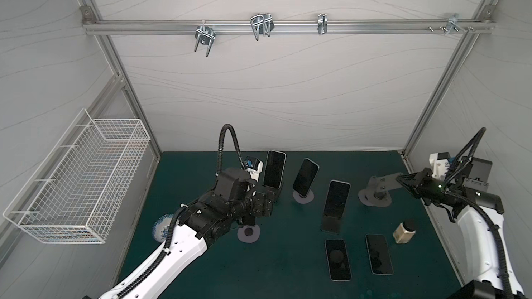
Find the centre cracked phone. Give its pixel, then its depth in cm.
(335, 248), 93.9 cm
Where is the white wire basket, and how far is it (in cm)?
(77, 195), 69.5 cm
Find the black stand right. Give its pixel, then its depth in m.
(327, 225), 1.011 m
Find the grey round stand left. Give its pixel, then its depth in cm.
(248, 233), 97.8 cm
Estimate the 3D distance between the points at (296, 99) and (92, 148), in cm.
71.5
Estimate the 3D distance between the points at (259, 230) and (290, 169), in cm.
25.7
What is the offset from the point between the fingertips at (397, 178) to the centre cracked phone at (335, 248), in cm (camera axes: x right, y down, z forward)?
-15.6, 25.3, 14.0
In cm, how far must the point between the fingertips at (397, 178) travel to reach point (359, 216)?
32.7
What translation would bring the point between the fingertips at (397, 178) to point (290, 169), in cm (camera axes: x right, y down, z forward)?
-31.3, -3.2, 20.9
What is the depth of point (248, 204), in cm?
63.3
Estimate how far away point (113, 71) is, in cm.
92.4
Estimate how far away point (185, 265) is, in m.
0.489
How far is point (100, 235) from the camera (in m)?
0.589
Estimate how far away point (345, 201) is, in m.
0.933
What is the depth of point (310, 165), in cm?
97.5
